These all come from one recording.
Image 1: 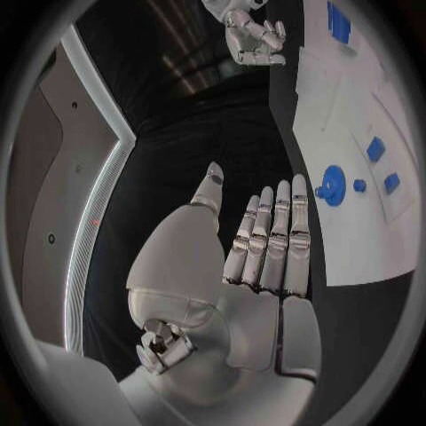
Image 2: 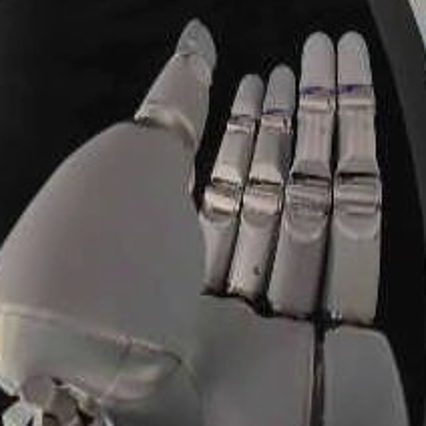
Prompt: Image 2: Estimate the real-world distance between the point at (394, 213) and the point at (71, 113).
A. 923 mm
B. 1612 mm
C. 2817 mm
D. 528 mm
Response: A

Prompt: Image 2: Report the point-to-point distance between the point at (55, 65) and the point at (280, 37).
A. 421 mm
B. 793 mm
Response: B

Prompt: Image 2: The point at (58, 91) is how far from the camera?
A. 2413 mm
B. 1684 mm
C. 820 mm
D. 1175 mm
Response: C

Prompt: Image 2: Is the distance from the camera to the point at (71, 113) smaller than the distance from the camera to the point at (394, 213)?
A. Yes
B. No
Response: B

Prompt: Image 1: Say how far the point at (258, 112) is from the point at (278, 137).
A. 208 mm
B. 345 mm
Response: B

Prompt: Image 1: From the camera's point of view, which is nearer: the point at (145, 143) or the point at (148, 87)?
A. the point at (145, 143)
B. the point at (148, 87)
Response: B

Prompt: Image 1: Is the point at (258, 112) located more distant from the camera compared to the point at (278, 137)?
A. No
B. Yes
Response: B

